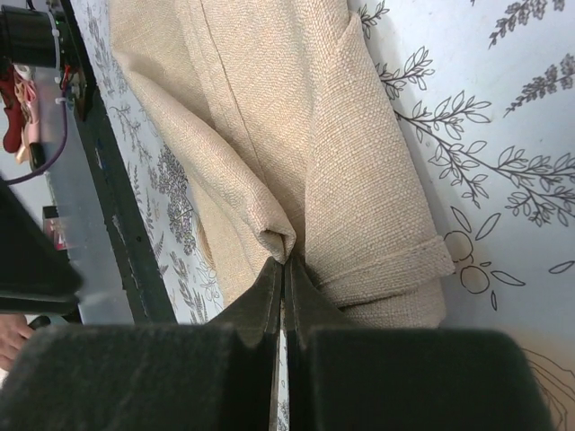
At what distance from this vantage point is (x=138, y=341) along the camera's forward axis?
0.108ft

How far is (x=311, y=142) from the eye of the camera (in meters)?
0.114

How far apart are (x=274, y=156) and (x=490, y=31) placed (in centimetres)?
8.4

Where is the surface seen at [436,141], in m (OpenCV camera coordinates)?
(0.044, -0.023, 0.104)

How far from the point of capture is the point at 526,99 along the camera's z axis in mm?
85

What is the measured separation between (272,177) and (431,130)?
6.7 cm

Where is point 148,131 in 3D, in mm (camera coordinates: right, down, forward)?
(-110, -69, 277)

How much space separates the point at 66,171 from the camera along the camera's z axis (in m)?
0.599

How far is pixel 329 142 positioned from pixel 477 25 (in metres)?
0.049

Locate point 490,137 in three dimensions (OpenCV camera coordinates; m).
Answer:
(0.054, -0.022, 0.093)

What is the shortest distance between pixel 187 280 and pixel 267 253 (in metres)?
0.133

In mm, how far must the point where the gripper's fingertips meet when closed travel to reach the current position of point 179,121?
82

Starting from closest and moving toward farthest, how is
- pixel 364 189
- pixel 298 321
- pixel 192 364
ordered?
pixel 192 364
pixel 298 321
pixel 364 189

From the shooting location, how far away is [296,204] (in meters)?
0.142

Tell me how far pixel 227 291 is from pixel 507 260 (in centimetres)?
15.3

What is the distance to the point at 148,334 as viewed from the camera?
34 mm

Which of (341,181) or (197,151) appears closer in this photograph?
(341,181)

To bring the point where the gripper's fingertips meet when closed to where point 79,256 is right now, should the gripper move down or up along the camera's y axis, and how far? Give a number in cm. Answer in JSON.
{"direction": "down", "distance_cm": 4.7}

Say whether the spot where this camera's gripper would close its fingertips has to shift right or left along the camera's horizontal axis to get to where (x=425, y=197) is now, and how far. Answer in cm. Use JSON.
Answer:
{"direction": "right", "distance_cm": 4.2}

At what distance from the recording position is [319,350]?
0.033 metres

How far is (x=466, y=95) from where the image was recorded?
0.096 metres

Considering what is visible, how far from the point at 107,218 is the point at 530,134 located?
1.424ft

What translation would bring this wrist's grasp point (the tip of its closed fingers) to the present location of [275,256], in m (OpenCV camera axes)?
(-0.003, -0.005, -0.016)

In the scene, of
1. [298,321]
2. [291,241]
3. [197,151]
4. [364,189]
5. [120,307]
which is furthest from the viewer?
[120,307]

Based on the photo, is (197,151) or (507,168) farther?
(197,151)

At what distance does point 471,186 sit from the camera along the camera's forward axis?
98 mm

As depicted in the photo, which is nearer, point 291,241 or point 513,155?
point 513,155
